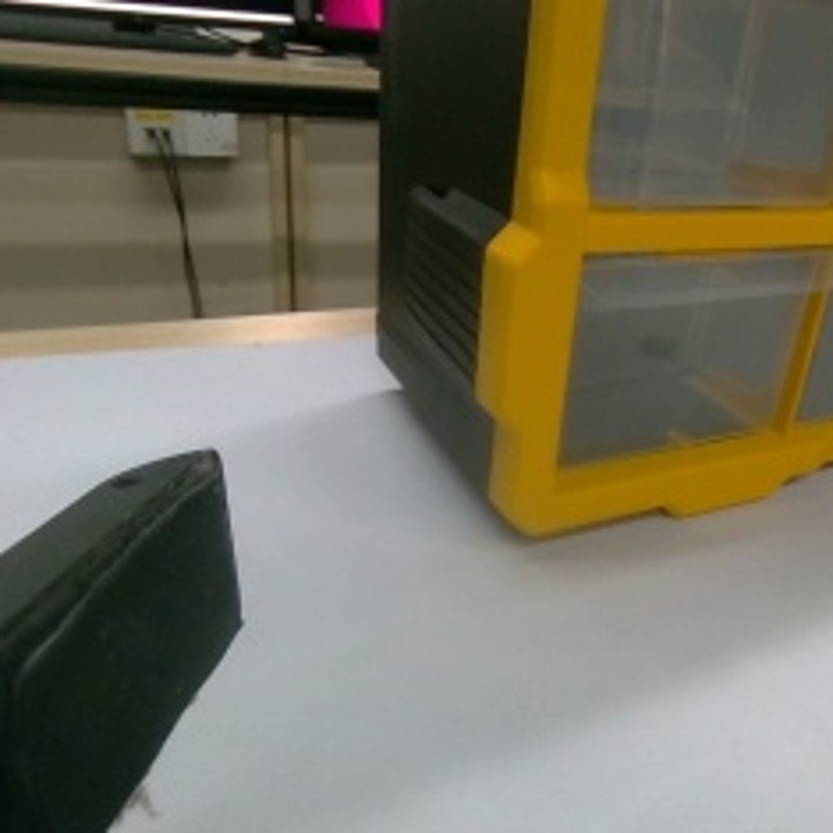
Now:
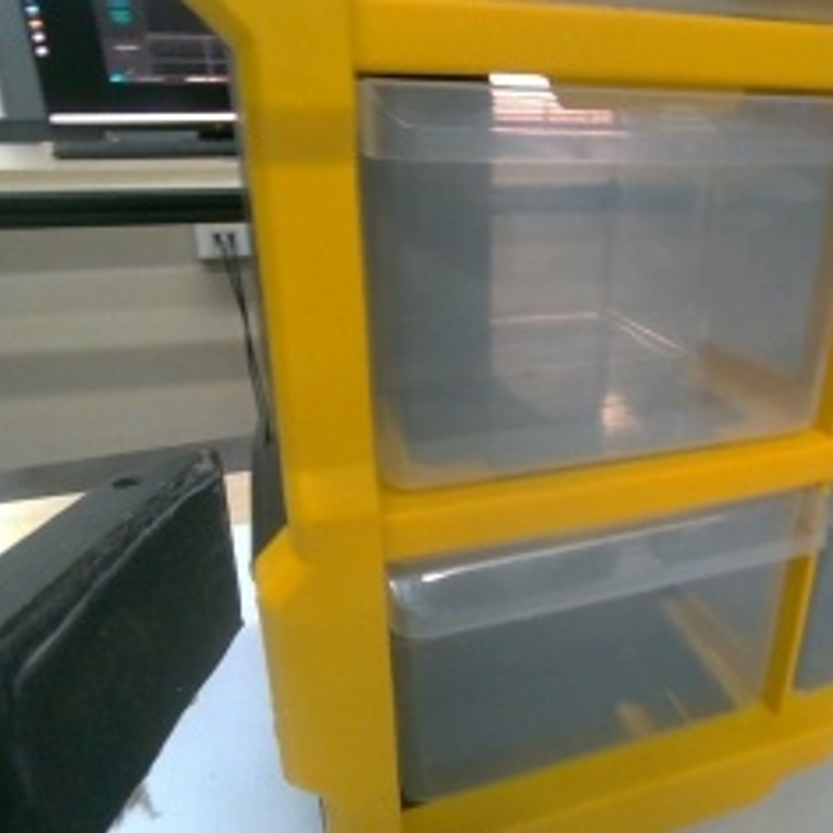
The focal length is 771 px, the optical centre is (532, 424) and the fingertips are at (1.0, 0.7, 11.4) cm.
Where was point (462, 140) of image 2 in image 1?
out of view
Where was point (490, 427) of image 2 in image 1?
[642, 171]
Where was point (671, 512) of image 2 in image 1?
[742, 249]
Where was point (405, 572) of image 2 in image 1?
[591, 262]
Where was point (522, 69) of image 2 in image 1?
out of view
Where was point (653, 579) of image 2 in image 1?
[728, 294]
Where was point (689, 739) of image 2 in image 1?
[720, 448]
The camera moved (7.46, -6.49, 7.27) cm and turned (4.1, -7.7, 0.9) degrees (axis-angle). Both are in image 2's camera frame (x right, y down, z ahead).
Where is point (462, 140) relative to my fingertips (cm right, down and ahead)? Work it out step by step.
Same point in image 1: out of view, so can't triangulate
Depth ≈ 13.1 cm
Right of the camera = (x - centre x) · depth / focal length = (462 - 532) · 13.1 / 771 = -1.2 cm
Down from the camera = (y - centre y) · depth / focal length = (140 - 424) · 13.1 / 771 = -4.8 cm
From the fingertips = (right, down, depth) - fingertips = (-1.2, -4.8, 13.1) - (1.0, 0.7, 11.4) = (-2.2, -5.5, 1.7) cm
Between the fingers? no
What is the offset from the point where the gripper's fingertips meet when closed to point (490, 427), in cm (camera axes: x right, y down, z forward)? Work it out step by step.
Same point in image 1: (642, 171)
Lens distortion: small
With the camera's turn undone = (642, 171) rotated by (-4.1, 7.7, -0.9) degrees = (743, 222)
Shift in x = 743 - 490 = 253 px
Pixels from centre = 743 - 532 = 211 px
Depth = (focal length · move right - pixels from centre · move ahead) / shift = (771 · 7.46 - 211 · 7.27) / 253 = (5751.66 - 1533.97) / 253 = 4217.69 / 253 = 16.7 cm
Right of the camera = (x - centre x) · depth / focal length = (490 - 532) · 16.7 / 771 = -0.9 cm
Down from the camera = (y - centre y) · depth / focal length = (427 - 424) · 16.7 / 771 = 0.1 cm
From the fingertips = (right, down, depth) - fingertips = (-0.9, 0.1, 16.7) - (1.0, 0.7, 11.4) = (-1.9, -0.6, 5.3) cm
Between the fingers? no
